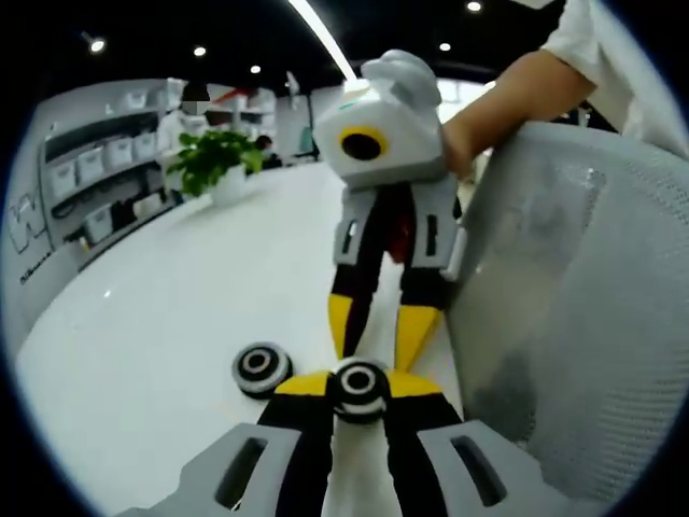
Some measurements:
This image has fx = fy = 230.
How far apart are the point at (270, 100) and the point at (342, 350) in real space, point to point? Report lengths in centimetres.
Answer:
482.3 cm.
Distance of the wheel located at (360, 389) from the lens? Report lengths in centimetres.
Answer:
11.6 cm.
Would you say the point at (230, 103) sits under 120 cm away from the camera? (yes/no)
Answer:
No.
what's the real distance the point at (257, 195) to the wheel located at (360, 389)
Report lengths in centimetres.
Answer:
77.5 cm.
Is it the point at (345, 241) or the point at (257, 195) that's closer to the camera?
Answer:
The point at (345, 241).
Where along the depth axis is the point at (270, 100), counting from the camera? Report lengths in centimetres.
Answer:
337.2 cm.
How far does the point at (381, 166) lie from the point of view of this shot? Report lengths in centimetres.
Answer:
12.7 cm.
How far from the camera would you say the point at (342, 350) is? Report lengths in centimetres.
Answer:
14.4 cm.
